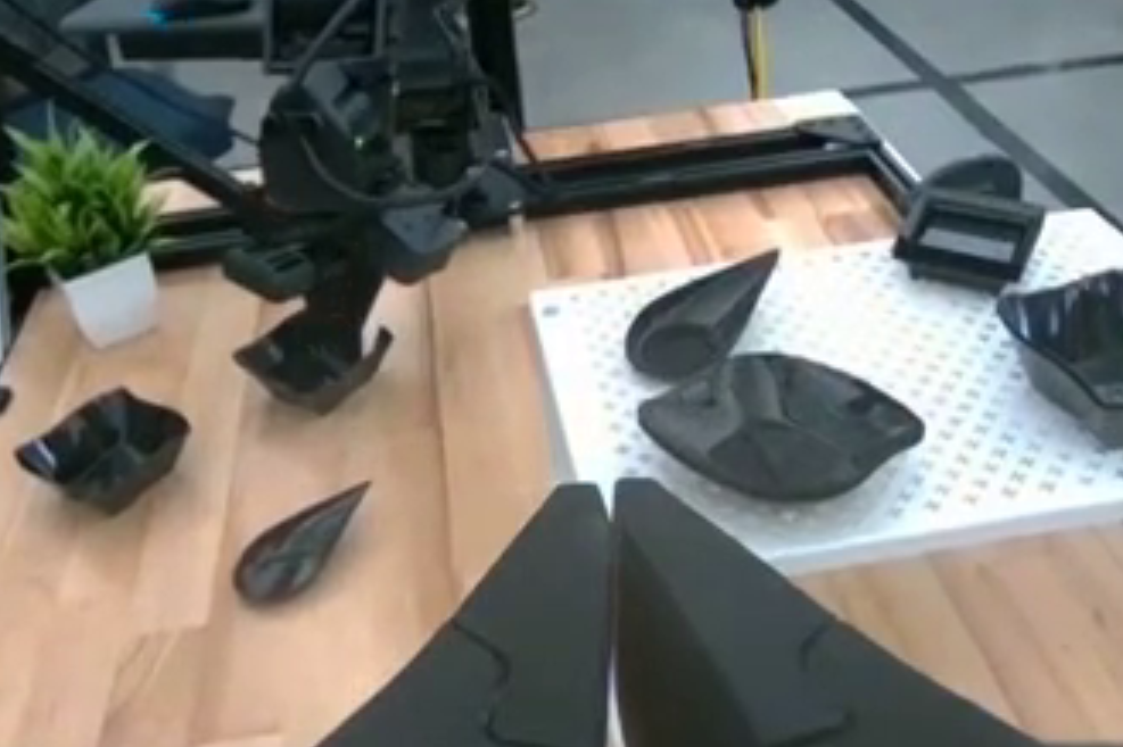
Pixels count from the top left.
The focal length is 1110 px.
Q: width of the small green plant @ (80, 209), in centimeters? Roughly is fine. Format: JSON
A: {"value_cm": 11}
